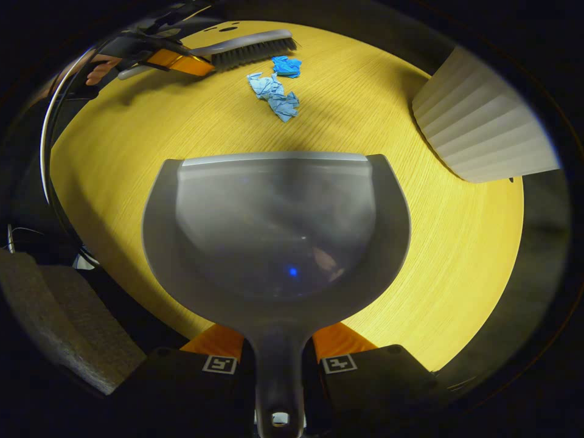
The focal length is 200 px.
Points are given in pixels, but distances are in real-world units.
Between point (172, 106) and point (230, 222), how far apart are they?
216mm

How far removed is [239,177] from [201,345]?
0.15 meters

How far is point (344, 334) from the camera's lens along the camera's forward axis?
92 millimetres

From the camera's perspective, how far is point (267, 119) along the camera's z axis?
0.19m

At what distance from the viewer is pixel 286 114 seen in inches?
7.12

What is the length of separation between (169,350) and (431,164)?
1.042ft

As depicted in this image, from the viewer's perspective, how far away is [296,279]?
0.500 ft

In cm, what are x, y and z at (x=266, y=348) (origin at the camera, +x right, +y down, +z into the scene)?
(-1.2, 7.8, 8.1)

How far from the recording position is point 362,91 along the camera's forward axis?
204 mm

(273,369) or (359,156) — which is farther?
(359,156)

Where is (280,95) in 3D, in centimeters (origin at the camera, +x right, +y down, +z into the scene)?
(-0.9, -15.8, 17.8)

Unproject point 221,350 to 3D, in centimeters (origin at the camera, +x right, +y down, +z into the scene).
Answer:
(-3.5, 7.7, 7.4)

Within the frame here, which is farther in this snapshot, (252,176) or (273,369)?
(252,176)

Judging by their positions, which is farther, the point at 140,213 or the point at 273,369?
the point at 140,213

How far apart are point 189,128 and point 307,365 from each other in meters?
0.27

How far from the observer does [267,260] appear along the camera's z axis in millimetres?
156

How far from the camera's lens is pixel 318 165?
170 mm

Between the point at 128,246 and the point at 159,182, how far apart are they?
0.379ft

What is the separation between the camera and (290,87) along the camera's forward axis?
0.20m

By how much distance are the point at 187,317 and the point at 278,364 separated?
5.97 inches

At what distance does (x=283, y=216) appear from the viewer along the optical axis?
6.52 inches
